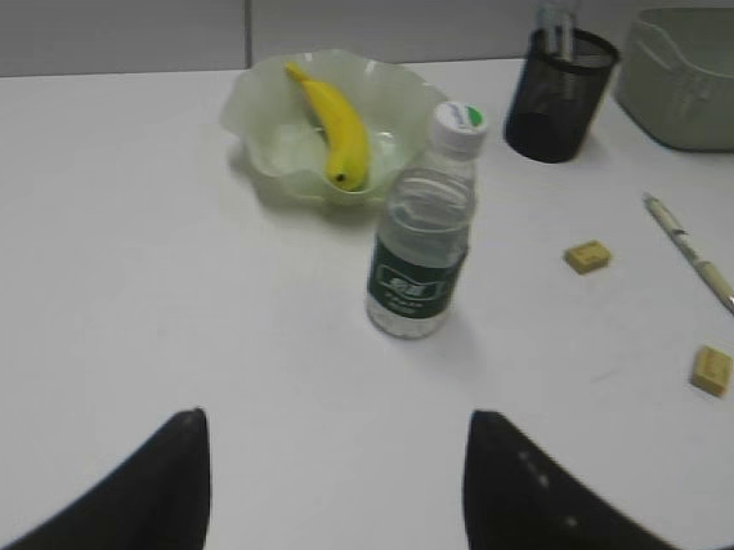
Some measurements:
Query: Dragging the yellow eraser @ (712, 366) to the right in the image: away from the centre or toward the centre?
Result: Away from the centre
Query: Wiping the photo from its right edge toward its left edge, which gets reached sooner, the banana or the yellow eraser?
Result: The yellow eraser
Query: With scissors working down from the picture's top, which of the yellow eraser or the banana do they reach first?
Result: The banana
